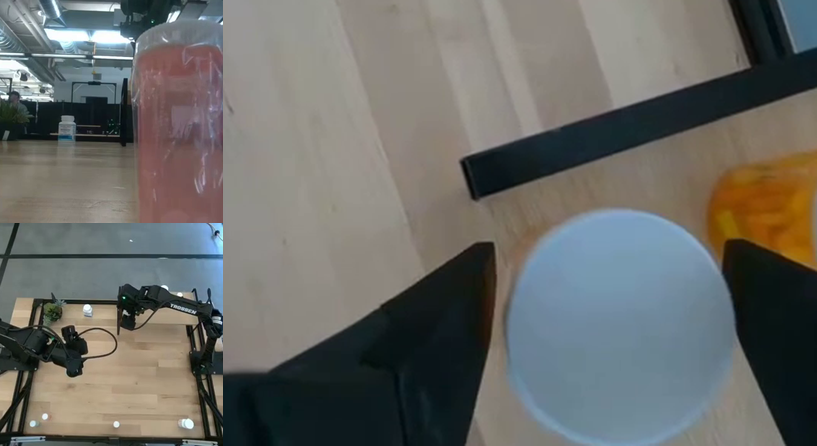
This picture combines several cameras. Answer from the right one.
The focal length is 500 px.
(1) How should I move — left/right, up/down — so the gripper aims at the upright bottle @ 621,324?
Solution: Right: 0.000m, down: 0.001m.
